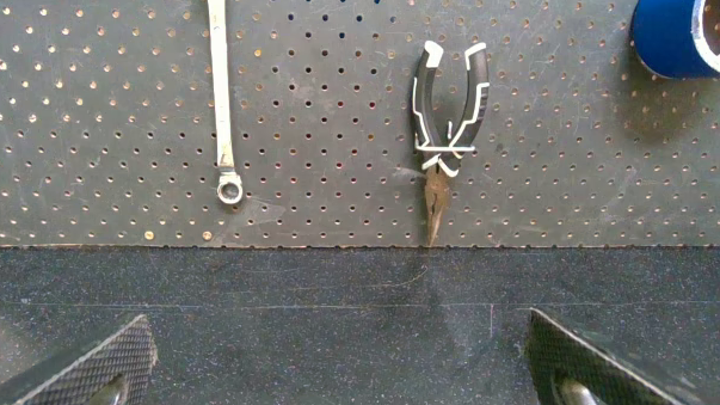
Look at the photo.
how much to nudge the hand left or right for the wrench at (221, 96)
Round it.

10 centimetres to the left, more or less.

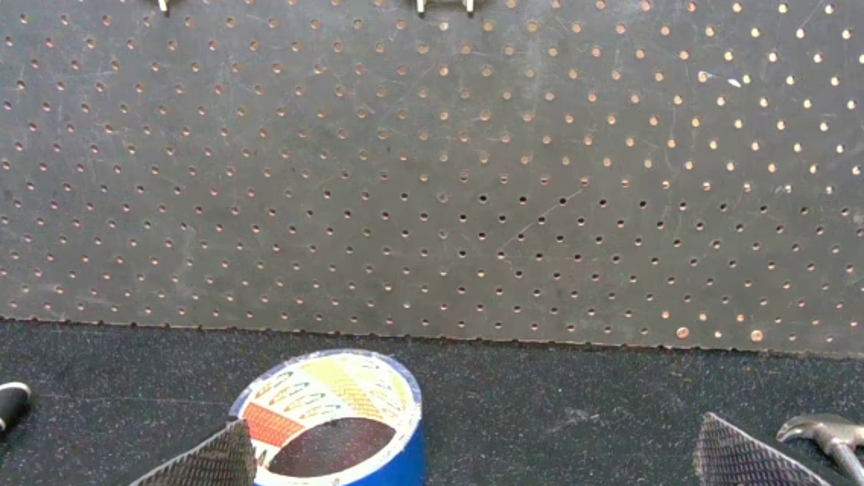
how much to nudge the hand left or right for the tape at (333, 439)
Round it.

8 centimetres to the left, more or less.

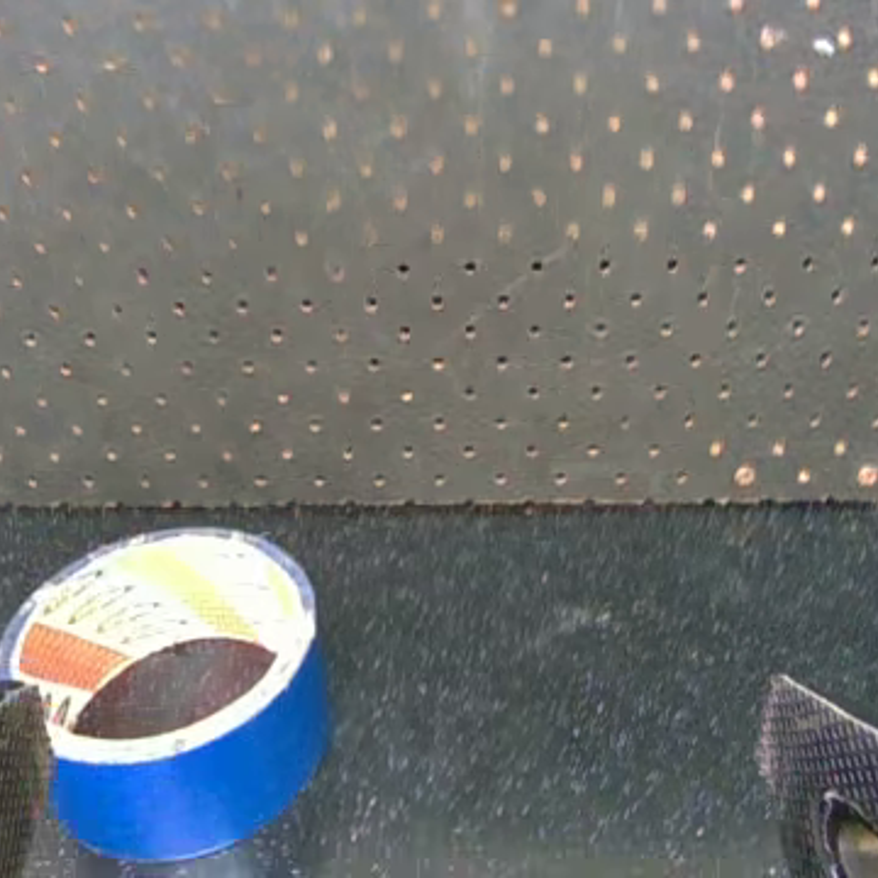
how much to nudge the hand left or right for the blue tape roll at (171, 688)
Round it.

8 centimetres to the left, more or less.

